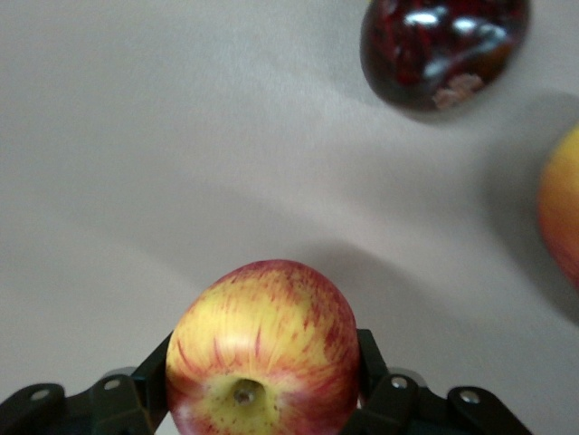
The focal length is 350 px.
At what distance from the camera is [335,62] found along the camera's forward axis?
18.2 centimetres

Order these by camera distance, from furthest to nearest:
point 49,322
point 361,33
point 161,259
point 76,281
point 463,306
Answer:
point 49,322 → point 76,281 → point 161,259 → point 463,306 → point 361,33

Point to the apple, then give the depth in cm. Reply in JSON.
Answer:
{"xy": [262, 348], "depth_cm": 11.3}

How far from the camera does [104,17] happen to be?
0.709 feet

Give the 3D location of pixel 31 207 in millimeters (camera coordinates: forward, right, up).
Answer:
(272, -205, 11)

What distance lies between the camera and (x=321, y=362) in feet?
0.376

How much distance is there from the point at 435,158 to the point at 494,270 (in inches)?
2.58

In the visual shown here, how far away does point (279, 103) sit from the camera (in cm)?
19.5

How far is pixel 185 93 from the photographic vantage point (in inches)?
8.30

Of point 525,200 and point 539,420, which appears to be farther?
point 539,420

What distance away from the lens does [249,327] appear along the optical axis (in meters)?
0.116

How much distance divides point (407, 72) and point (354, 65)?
51 mm

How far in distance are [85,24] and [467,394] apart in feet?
0.921

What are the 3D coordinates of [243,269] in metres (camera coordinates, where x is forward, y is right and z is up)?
(0.144, -0.020, -0.020)

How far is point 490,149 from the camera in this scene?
16.8 centimetres

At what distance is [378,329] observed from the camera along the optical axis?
206mm

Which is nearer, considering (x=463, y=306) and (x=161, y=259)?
(x=463, y=306)

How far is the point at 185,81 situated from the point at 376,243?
148 millimetres
